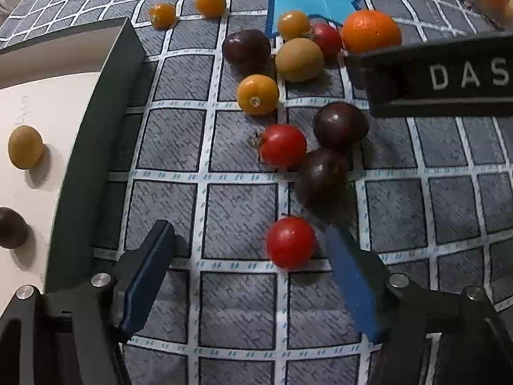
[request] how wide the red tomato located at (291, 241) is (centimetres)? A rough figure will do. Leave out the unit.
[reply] 2
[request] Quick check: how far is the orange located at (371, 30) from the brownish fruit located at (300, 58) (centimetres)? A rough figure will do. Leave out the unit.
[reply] 5
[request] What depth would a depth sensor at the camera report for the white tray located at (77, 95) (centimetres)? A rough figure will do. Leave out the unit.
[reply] 17
